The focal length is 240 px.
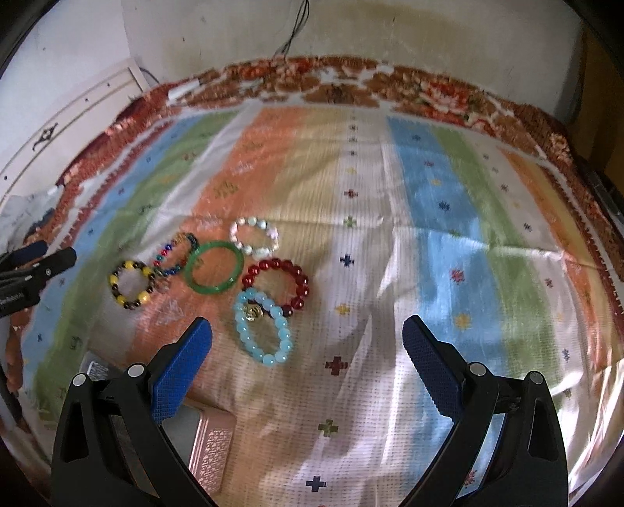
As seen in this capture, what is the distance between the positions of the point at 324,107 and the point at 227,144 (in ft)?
0.895

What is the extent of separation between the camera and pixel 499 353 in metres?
0.185

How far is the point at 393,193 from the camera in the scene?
1.067 ft

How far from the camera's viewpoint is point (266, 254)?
27.2 cm

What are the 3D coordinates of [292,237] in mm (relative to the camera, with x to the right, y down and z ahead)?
(-22, -21, 285)

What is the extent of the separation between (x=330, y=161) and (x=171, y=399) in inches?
15.17

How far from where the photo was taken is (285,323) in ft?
0.712

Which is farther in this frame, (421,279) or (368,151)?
(368,151)

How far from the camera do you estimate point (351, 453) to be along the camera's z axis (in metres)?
0.144

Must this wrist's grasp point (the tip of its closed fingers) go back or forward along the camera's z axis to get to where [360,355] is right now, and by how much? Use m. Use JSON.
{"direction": "forward", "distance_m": 0.071}

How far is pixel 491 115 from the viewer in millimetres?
532

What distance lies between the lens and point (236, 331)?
0.222m

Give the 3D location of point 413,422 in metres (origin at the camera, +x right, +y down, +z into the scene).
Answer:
(0.089, 0.147, 0.158)

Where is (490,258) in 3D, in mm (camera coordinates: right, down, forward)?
(241, 4, 258)

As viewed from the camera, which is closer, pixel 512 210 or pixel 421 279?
pixel 421 279

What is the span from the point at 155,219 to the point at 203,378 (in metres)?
0.255

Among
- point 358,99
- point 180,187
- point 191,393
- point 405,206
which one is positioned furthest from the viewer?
point 358,99

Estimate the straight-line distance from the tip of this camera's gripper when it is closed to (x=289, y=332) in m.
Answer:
0.094

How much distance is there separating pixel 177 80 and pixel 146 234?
988 mm

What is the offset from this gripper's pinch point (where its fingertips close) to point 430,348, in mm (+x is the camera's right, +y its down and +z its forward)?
(46, 1, -47)

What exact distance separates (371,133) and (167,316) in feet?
1.563

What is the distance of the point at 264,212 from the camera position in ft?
1.021

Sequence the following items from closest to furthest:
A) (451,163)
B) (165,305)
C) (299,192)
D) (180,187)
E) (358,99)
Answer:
(165,305), (299,192), (180,187), (451,163), (358,99)

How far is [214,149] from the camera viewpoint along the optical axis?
1.404 feet

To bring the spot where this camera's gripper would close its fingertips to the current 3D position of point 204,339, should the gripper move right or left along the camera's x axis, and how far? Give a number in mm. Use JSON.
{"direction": "left", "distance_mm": 51}

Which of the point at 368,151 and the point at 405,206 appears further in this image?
the point at 368,151

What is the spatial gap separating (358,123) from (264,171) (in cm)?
26.1
